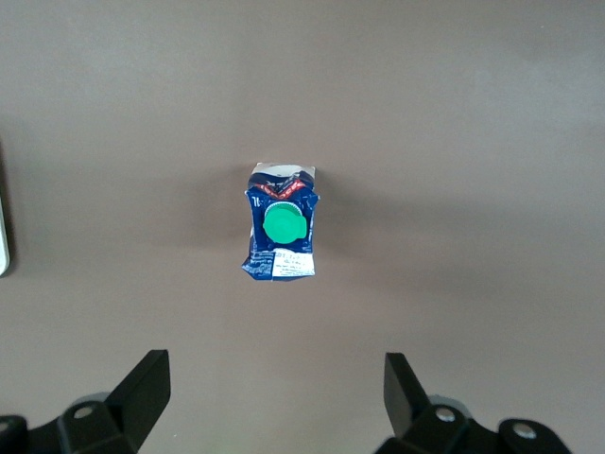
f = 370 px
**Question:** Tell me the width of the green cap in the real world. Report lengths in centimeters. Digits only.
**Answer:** 3.4

